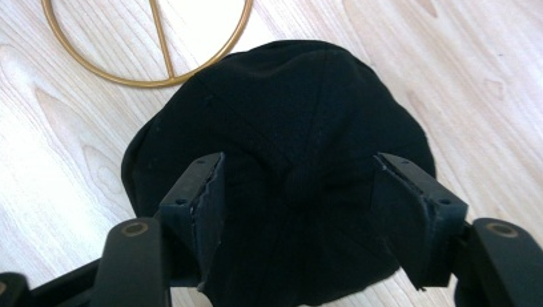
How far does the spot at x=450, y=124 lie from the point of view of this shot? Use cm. 22.5
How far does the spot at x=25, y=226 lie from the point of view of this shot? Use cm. 22.0
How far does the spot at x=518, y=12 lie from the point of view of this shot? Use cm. 22.6
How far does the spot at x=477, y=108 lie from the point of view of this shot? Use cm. 22.5
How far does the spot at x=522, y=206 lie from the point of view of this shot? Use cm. 22.5
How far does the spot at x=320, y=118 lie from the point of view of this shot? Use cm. 12.2
